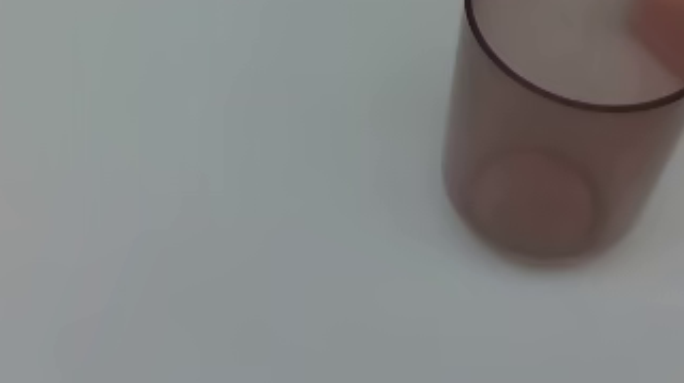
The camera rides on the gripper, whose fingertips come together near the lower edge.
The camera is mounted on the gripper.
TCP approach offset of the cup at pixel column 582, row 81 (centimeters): 24.9
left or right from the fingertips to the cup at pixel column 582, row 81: right
